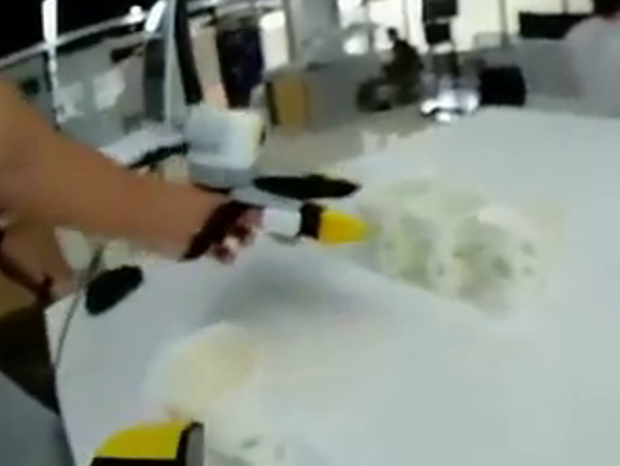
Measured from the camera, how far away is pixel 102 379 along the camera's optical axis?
40.6 centimetres

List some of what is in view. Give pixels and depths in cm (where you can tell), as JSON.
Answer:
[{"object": "lone cup", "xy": [209, 377], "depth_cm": 23.6}, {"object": "forearm", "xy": [38, 148]}]

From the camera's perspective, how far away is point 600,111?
91.9cm

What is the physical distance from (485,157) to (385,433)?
2.038 feet

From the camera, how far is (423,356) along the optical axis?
32.8cm

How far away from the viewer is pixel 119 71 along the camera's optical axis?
18.568 feet

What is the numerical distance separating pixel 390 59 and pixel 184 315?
5.800 metres

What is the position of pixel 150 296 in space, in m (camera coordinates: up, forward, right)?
(-0.079, 0.548, -0.213)

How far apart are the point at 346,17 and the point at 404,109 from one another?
1552 millimetres

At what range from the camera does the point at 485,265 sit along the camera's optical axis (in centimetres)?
34.1

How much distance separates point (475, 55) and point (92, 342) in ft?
18.493

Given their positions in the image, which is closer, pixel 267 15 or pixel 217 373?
pixel 217 373

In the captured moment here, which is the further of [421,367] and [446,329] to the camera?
[446,329]

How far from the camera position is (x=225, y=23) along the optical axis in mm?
5753

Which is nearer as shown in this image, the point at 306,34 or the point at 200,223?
the point at 200,223

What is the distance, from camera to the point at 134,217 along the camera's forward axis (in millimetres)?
390

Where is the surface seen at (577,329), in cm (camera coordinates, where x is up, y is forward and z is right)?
(-8.0, 29.8, 20.8)

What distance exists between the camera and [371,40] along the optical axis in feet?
18.308
